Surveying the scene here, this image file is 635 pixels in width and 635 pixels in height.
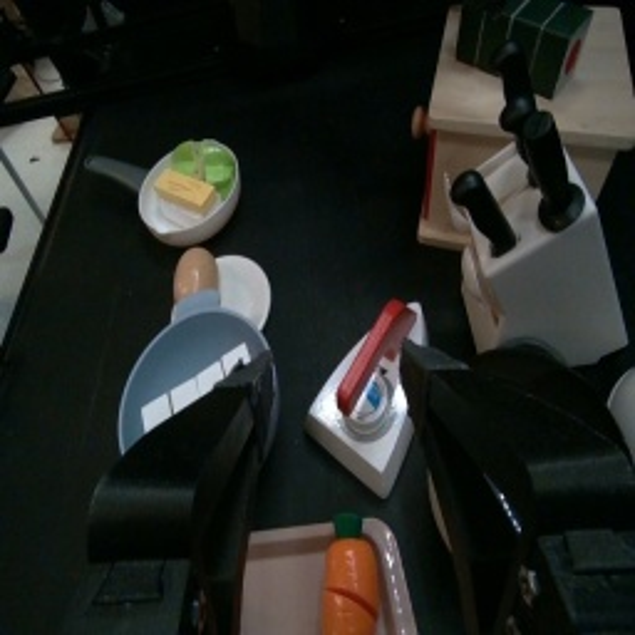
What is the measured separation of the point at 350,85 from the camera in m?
0.614

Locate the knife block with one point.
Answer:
(532, 202)

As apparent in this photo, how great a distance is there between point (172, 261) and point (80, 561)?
24.6cm

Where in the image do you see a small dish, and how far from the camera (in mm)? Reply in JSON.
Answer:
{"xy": [246, 291], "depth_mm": 417}

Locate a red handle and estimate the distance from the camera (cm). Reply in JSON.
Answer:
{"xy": [370, 358], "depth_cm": 27.1}

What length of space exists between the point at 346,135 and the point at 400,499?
1.270 ft

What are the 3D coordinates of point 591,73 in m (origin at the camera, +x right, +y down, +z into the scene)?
(0.255, -0.170, 0.361)

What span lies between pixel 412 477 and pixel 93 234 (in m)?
0.445

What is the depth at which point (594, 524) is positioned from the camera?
7.2 cm

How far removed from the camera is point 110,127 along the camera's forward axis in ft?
2.049

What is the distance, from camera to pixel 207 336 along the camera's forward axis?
34.9 centimetres

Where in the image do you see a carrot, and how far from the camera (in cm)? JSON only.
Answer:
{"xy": [353, 584], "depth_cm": 24.2}

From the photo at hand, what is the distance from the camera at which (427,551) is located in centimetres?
27.9

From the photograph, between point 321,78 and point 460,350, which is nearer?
point 460,350

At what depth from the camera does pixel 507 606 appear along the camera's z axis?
0.084 metres

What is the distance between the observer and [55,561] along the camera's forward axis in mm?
303

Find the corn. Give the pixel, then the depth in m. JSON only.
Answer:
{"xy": [184, 182], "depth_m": 0.476}

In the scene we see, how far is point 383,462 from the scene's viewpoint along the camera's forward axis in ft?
0.940

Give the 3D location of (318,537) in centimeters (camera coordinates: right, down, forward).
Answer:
(-0.1, 12.1, 28.3)

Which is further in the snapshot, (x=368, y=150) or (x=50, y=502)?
(x=368, y=150)

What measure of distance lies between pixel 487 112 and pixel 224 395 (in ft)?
1.102

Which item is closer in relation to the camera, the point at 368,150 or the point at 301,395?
the point at 301,395
